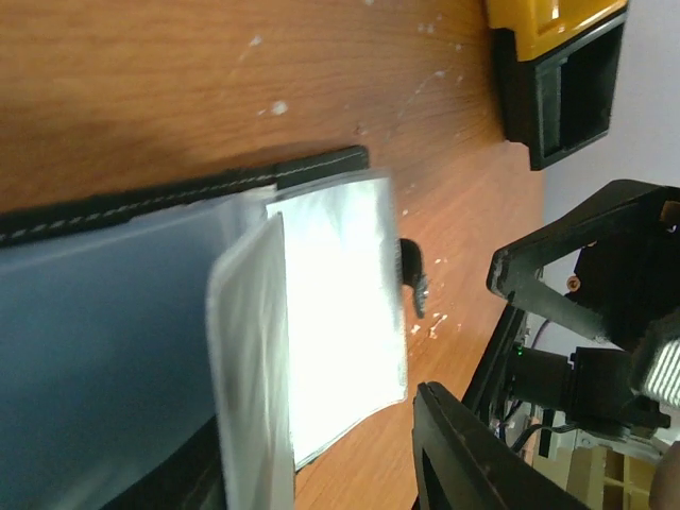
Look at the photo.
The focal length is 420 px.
I need to know if point (679, 262) is closer than 0.069 meters to the camera. Answer yes or no.
=> No
I need to know if point (154, 367) is closer than 0.06 meters to the camera. Answer yes or no.
=> No
I need to know if point (354, 261) is closer than 0.07 meters to the camera. Answer yes or no.
=> No
